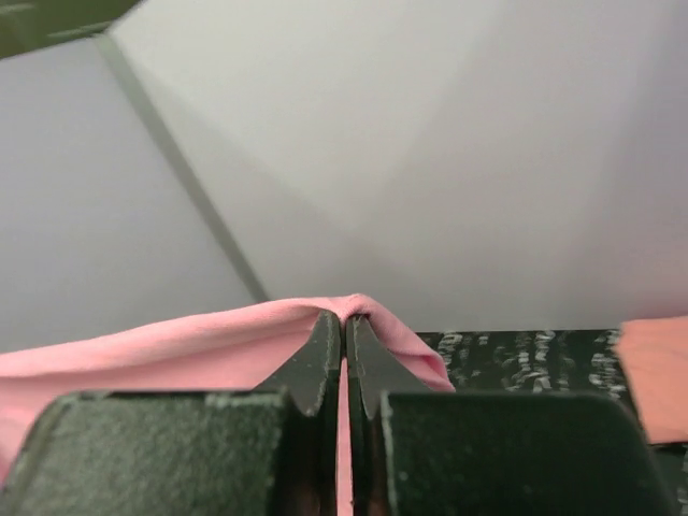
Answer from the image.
Of the cloth at [354, 311] and the spot at pixel [445, 296], which one is farther from the camera? The spot at pixel [445, 296]
Of the spot at pixel [225, 172] and the spot at pixel [52, 323], which one is farther from the camera? The spot at pixel [225, 172]
Of the spot at pixel [605, 204] and the spot at pixel [469, 458], which one is farther from the camera? The spot at pixel [605, 204]
Of the spot at pixel [372, 17] and the spot at pixel [433, 181], which one is farther from the camera? The spot at pixel [433, 181]
Next, the distance between the spot at pixel [372, 17] and the cloth at [354, 311]. I need it in cm. Roughly 67.5 cm
